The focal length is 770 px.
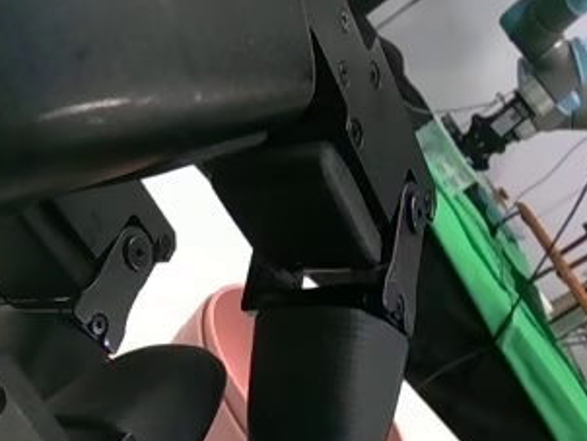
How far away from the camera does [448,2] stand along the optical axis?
6.361 ft

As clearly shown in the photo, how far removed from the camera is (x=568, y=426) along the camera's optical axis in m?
1.14

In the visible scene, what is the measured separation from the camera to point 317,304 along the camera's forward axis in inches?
5.17

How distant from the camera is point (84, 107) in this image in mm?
71

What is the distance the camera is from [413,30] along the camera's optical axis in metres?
1.97

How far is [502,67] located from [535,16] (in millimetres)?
607

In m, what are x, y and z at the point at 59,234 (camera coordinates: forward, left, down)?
(0.128, 0.038, 0.002)

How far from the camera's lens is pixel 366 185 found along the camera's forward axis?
0.13 m

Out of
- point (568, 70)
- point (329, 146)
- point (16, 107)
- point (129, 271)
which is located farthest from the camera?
point (568, 70)

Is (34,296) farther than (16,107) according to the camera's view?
Yes

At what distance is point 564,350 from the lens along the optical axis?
1.44 metres

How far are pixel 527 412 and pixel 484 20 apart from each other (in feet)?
3.73

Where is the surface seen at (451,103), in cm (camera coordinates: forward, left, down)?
(203.6, -41.4, -30.0)

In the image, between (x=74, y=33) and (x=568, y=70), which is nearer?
(x=74, y=33)

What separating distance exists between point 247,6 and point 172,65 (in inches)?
0.63

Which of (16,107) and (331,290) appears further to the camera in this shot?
(331,290)

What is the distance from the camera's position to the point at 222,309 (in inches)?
13.61

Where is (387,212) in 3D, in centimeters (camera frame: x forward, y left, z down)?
(13.0, -1.6, -0.1)

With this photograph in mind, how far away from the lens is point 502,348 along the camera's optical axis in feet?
3.58

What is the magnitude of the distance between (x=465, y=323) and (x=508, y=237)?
60.3 centimetres

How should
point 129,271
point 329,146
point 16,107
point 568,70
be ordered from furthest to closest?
point 568,70, point 129,271, point 329,146, point 16,107

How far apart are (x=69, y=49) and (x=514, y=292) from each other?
1197 mm
